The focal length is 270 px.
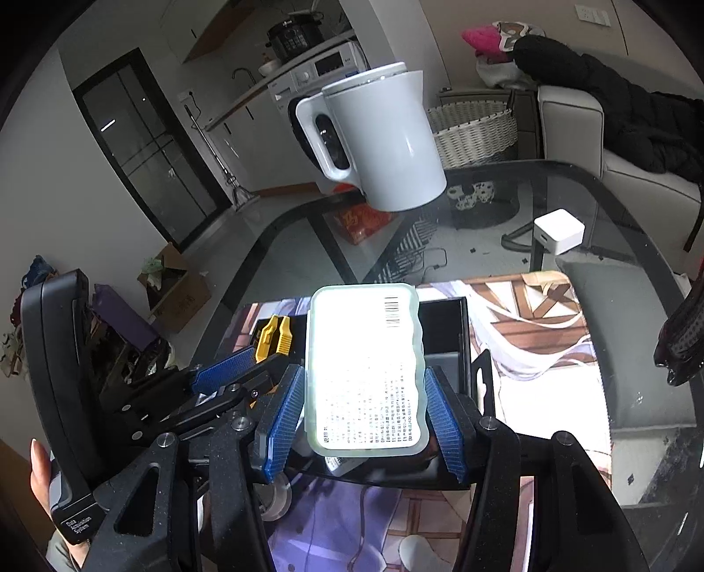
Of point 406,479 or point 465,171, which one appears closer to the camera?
point 406,479

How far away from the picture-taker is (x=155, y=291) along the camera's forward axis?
1.127 m

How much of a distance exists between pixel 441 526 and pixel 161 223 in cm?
261.0

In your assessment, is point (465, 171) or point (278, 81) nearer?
point (465, 171)

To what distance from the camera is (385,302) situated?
0.402 ft

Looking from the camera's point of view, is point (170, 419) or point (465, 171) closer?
point (170, 419)

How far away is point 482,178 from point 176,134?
2509 mm

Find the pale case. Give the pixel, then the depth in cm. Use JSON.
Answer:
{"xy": [367, 369], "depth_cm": 11.0}

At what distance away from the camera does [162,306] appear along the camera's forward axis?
3.763 feet

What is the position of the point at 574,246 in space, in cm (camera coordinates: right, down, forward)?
(24.6, -6.9, 24.0)

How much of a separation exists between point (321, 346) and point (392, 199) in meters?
0.340

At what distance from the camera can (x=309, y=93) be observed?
952mm

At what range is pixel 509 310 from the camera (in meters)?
0.227

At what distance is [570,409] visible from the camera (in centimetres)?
15.1

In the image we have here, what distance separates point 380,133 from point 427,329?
0.281m

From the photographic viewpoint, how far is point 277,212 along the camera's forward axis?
1.801 meters

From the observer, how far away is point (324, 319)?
122 millimetres

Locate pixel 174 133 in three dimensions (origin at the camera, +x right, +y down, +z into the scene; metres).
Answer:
(-1.645, -1.486, 1.536)
